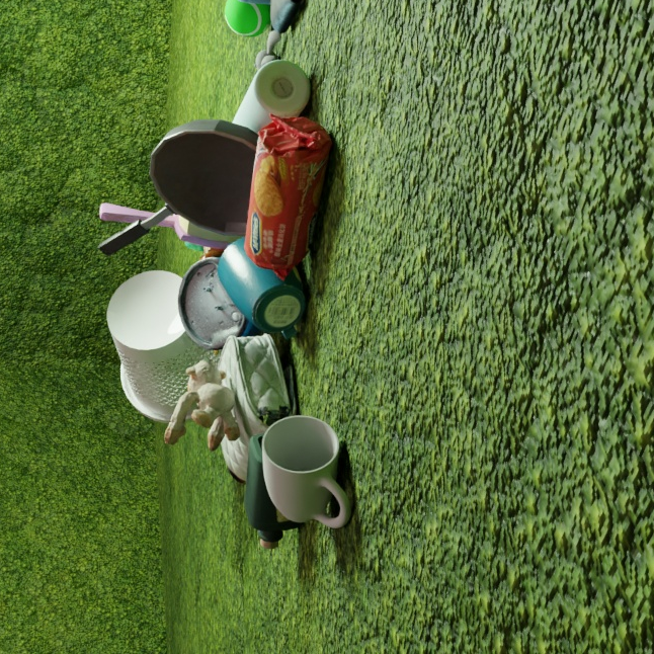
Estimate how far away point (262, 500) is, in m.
1.006
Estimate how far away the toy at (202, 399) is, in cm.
108.8
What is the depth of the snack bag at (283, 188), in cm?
96.9
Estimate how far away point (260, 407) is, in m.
1.113
